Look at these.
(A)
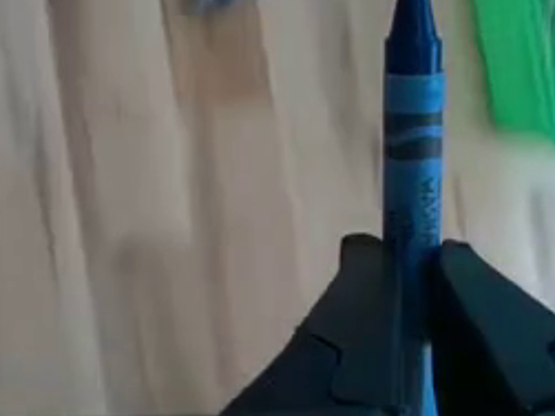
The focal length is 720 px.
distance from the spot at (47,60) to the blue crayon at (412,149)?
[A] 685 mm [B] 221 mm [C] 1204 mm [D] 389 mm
[B] 221 mm
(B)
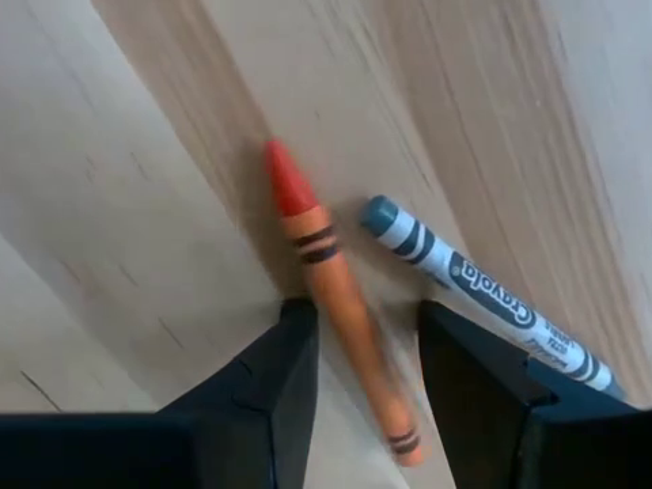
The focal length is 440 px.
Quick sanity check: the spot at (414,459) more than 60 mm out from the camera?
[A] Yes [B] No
[A] Yes
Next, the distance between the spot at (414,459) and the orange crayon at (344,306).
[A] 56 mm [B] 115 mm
[A] 56 mm
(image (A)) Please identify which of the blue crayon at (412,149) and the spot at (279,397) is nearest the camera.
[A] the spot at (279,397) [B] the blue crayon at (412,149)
[A] the spot at (279,397)
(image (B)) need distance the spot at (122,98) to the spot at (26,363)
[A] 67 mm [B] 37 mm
[A] 67 mm
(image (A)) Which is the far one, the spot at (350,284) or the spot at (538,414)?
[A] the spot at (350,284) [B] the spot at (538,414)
[A] the spot at (350,284)
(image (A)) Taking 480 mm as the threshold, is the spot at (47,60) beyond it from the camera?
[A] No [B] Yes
[A] No
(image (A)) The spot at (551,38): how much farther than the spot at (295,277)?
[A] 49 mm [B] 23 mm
[A] 49 mm
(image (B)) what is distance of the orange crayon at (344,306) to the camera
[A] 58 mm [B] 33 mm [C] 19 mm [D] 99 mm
[D] 99 mm
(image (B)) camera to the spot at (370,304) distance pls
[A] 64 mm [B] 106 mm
[B] 106 mm
